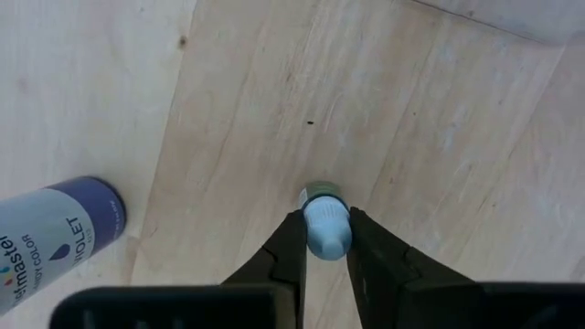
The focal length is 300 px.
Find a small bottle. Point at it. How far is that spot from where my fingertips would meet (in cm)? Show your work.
Where the fingertips would meet: at (322, 219), depth ≈ 11.0 cm
Small bottle: at (64, 219), depth ≈ 10.6 cm
Forward = object depth - fingertip depth = 10.6 - 11.0 = -0.4 cm
Right of the fingertips ≈ -9.4 cm
Down from the fingertips ≈ 0.0 cm
Total distance = sqrt(forward^2 + right^2 + down^2) = sqrt((-0.4)^2 + (-9.4)^2 + 0.0^2) = 9.4 cm
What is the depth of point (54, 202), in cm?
10.8
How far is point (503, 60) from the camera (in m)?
0.111
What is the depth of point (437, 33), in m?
0.111
